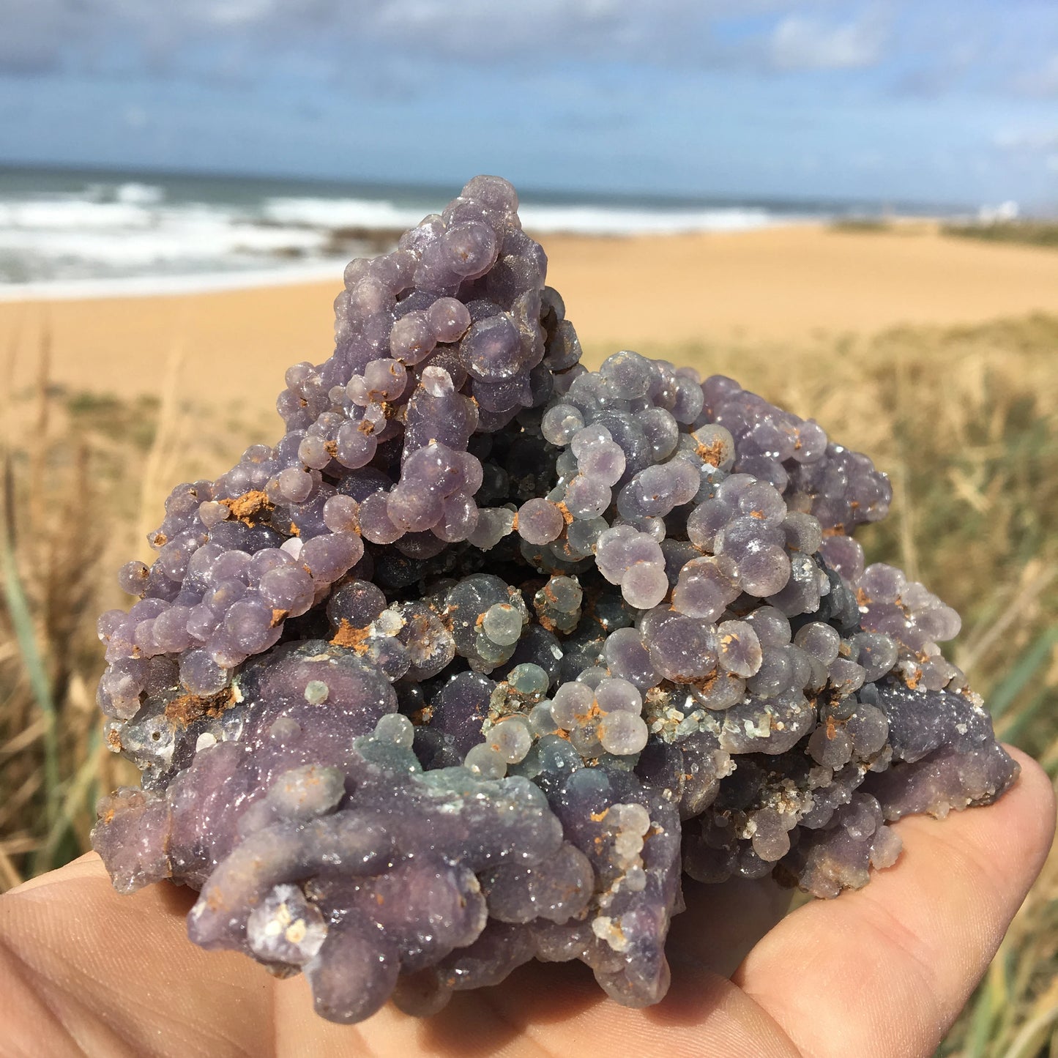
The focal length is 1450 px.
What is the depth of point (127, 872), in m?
0.167
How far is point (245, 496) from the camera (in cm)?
17.7
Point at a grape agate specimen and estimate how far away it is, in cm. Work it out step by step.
Location: (518, 653)
Edges: (99, 691), (950, 615)
Size in the image = √((950 − 99)² + (691 − 615)²) = 854 px
Real size ≈ 10.0 cm
Distance = focal length × real size ÷ size in the image = 1450 × 10.0 ÷ 854 = 17.0 cm
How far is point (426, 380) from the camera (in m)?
0.167
